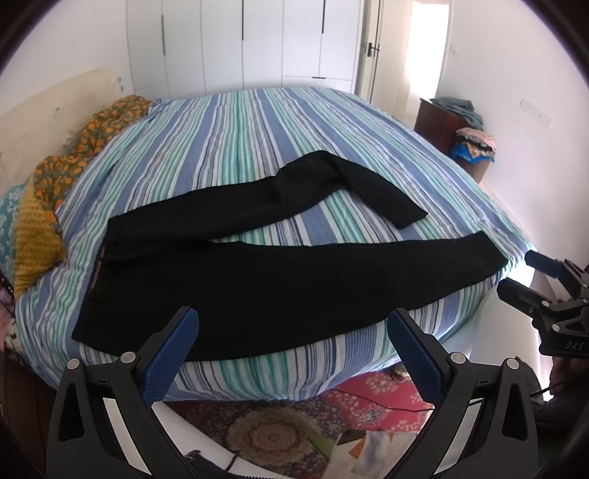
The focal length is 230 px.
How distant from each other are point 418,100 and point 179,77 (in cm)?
304.9

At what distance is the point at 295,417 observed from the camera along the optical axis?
1.877ft

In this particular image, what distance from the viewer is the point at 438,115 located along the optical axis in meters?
1.48

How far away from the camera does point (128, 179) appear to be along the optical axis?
587mm

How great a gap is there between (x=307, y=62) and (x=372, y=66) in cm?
89.8

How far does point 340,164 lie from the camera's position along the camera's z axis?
21.64 inches

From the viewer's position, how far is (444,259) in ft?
1.27

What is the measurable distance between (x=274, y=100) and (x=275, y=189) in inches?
38.22

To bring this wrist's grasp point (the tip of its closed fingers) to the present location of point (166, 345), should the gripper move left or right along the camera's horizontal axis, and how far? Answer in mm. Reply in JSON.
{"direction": "left", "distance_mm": 50}

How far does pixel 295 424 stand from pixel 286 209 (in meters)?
0.66

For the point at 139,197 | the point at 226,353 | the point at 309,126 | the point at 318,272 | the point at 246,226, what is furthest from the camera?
the point at 309,126

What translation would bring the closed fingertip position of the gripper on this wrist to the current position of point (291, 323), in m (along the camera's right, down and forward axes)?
(0.000, 0.080, 0.178)

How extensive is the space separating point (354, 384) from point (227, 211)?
679 millimetres

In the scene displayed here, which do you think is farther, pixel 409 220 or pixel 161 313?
pixel 409 220

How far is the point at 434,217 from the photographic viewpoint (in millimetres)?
508

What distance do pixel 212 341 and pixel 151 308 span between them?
0.407 feet

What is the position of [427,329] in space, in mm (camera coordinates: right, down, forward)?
(246, 158, 335)

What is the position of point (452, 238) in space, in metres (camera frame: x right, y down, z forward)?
(0.404, -0.011, 0.464)

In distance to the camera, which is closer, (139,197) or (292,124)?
(139,197)

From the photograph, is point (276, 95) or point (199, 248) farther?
point (276, 95)

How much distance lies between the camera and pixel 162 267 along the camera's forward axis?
0.37 metres

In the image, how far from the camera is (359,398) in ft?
2.01

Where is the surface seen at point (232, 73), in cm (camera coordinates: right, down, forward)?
(-58.9, -168.5, 174.8)

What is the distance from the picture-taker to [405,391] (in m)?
0.61

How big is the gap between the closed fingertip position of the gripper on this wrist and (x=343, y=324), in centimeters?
20.8

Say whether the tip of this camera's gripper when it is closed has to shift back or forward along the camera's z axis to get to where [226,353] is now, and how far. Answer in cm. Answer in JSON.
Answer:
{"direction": "forward", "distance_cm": 14.7}

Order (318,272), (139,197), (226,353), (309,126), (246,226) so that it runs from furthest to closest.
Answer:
(309,126), (139,197), (246,226), (318,272), (226,353)
